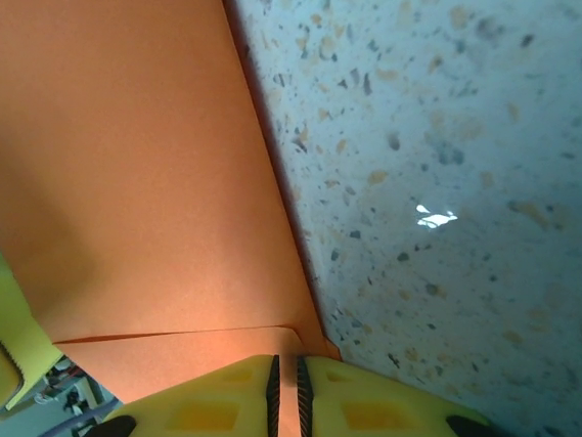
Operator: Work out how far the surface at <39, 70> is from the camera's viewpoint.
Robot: roughly 9.1 centimetres
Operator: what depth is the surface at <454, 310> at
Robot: roughly 6.0 centimetres
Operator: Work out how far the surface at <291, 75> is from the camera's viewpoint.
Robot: roughly 7.0 centimetres
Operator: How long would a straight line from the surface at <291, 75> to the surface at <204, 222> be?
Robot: roughly 3.7 centimetres
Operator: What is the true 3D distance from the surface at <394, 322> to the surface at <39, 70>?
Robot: roughly 9.5 centimetres
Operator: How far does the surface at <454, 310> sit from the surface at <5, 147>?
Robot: roughly 11.3 centimetres
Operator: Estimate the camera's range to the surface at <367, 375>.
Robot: roughly 7.7 centimetres
